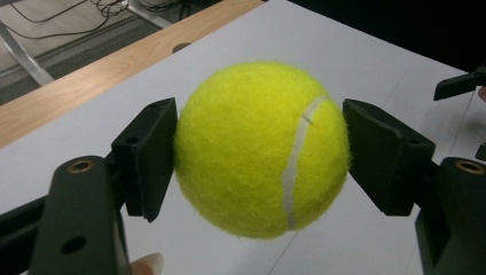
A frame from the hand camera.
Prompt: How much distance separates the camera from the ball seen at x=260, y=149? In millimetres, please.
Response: About 81 millimetres from the camera.

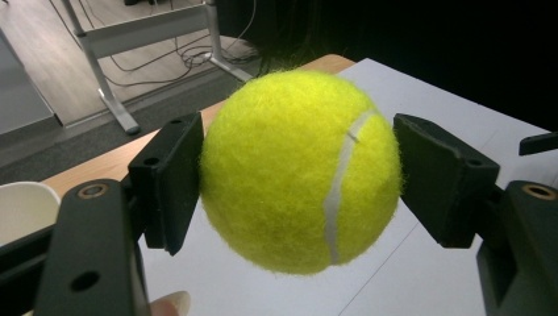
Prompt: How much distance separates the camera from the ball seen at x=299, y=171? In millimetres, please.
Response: About 82 millimetres from the camera.

